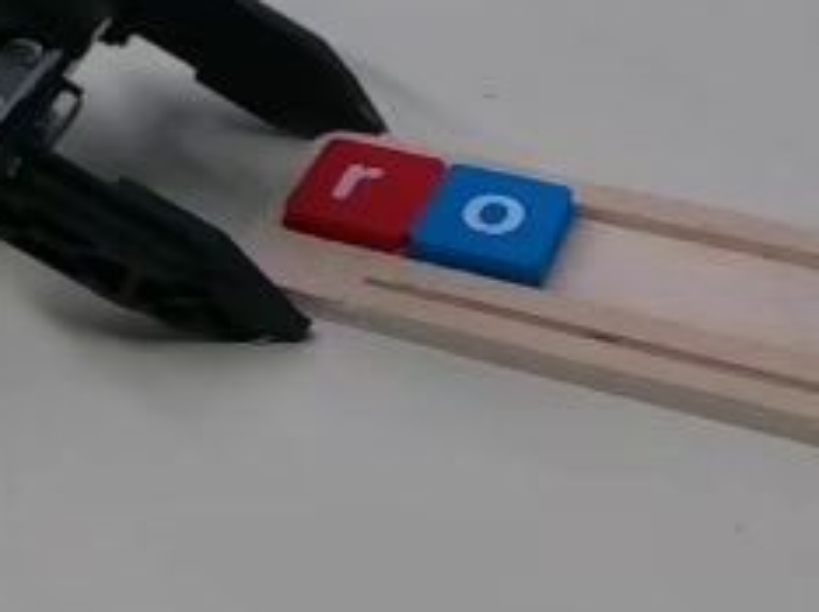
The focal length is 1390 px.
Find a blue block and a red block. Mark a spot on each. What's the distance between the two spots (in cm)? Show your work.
Blue block: pixel (491, 225), depth: about 31.9 cm
Red block: pixel (365, 194), depth: about 33.0 cm
Offset in the image plane: about 3.0 cm
Depth offset = 33.0 - 31.9 = 1.1 cm
Straight-line distance = sqrt(offset in the image plane^2 + depth offset^2) = sqrt(3.0^2 + 1.1^2) = 3.2 cm
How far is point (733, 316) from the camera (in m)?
0.30
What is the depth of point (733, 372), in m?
0.29
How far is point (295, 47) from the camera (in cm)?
34.7
